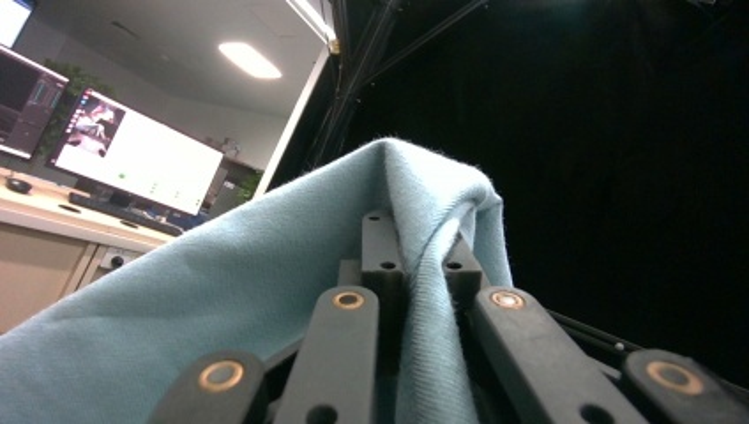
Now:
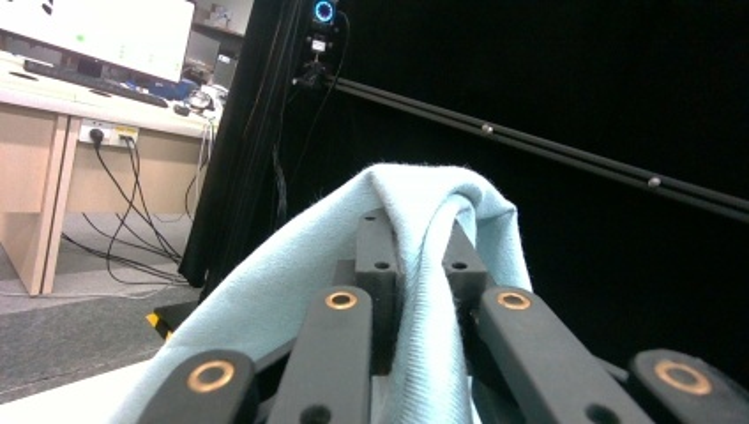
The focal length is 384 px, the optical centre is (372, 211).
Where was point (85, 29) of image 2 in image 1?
[128, 168]
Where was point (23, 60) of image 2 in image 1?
[68, 192]
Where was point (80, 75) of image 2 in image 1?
[113, 206]
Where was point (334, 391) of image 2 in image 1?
on the gripper
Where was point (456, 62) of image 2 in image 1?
hidden
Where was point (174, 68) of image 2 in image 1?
[195, 202]
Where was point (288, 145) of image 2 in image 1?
hidden
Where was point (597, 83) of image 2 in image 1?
[564, 256]
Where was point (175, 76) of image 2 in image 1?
[194, 210]
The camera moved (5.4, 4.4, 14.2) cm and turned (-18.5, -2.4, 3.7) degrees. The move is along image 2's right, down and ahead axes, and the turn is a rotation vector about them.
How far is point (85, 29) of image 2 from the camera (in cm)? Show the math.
In image 1: (128, 168)
Lens distortion: small
Corrected for the turn = (128, 168) rotated by (18.5, 2.4, -3.7) degrees = (124, 53)
Shift in x = 124 - 85 = 39 px
Pixels from centre = 124 - 372 = -248 px
Depth = (focal length · move right - pixels from centre · move ahead) / shift = (384 · 5.4 - (-248) · 14.2) / 39 = (2073.6 - (-3521.6)) / 39 = 5595.2 / 39 = 143.5 cm
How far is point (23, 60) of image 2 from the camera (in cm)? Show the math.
In image 1: (68, 192)
Lens distortion: small
Corrected for the turn = (68, 192) rotated by (18.5, 2.4, -3.7) degrees = (71, 85)
Shift in x = 71 - 23 = 48 px
Pixels from centre = 71 - 372 = -301 px
Depth = (focal length · move right - pixels from centre · move ahead) / shift = (384 · 5.4 - (-301) · 14.2) / 48 = (2073.6 - (-4274.2)) / 48 = 6347.8 / 48 = 132.2 cm
